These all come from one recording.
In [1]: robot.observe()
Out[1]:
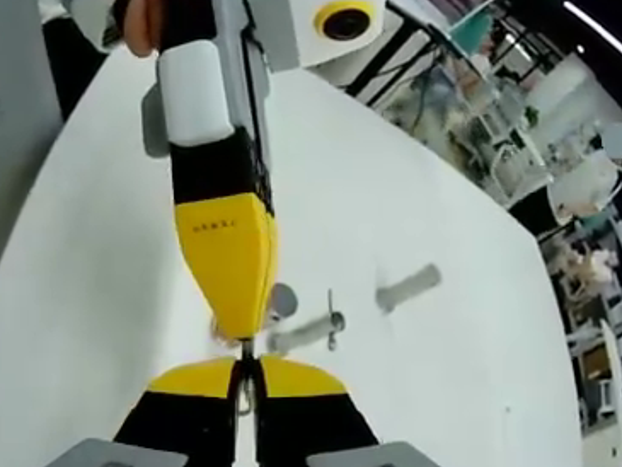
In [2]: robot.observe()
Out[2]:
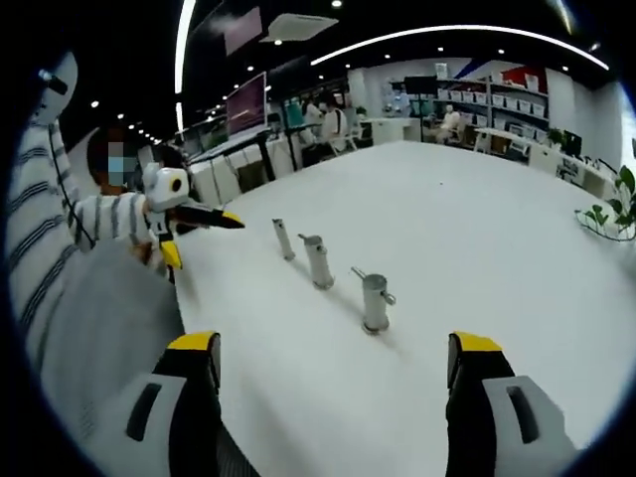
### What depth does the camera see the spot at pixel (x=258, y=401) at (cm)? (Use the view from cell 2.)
13.9 centimeters

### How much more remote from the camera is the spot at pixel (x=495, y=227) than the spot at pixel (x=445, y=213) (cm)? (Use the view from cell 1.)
17.0 centimeters

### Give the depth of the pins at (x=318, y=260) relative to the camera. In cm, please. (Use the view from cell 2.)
22.4 centimeters

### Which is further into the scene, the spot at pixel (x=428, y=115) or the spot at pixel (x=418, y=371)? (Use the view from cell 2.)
The spot at pixel (x=428, y=115)

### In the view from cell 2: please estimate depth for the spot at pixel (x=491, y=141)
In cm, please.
312.3 centimeters

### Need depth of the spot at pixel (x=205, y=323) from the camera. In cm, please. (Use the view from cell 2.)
22.2 centimeters

